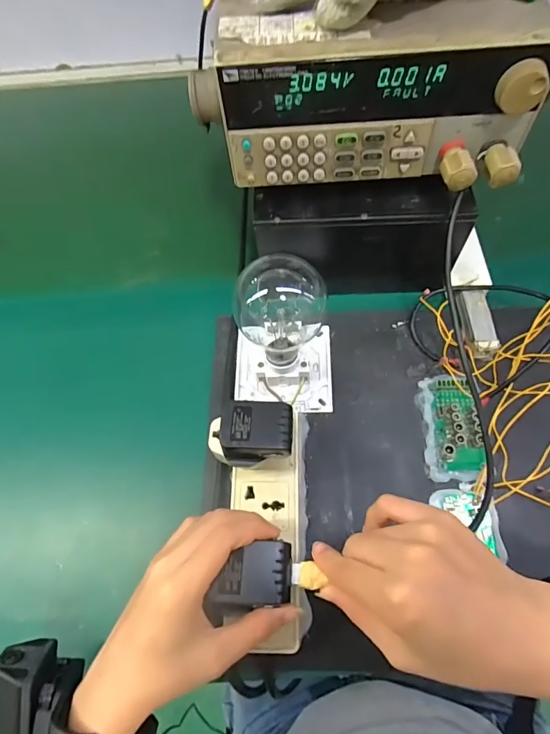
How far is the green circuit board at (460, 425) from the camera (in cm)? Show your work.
Opposite edges: (448, 376), (462, 473)
Real size ≈ 8.3 cm
Size in the image = sqrt((462 - 448)^2 + (473 - 376)^2) = 98 px
Focal length ≈ 420 px
Distance from the camera = focal length * real size / size in the image = 420 * 8.3 / 98 = 35.6 cm
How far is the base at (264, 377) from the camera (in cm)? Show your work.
Opposite edges: (235, 369), (331, 369)
Real size ≈ 8.7 cm
Size in the image = 331 - 235 = 96 px
Distance from the camera = focal length * real size / size in the image = 420 * 8.7 / 96 = 38.1 cm
